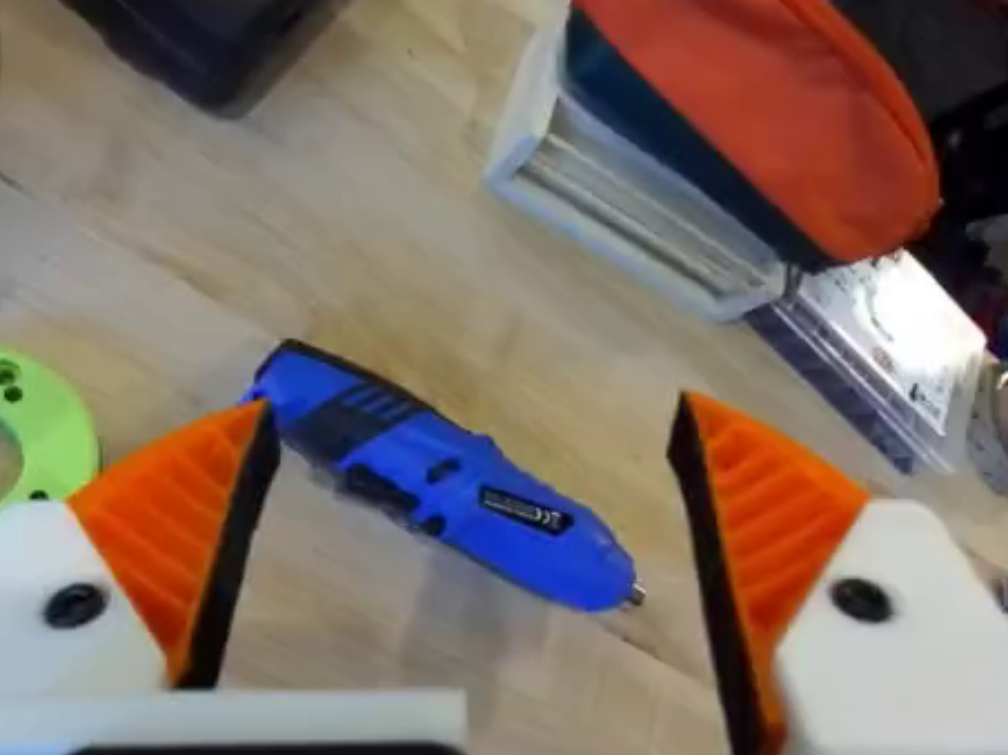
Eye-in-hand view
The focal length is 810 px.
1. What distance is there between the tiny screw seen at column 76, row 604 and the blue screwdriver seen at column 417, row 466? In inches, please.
9.1 inches.
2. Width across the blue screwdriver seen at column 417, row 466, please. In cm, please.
4.9 centimetres.
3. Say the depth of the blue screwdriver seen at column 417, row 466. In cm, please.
34.9 centimetres.
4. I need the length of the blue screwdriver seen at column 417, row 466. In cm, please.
20.3 centimetres.
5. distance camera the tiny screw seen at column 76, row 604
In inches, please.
4.7 inches.
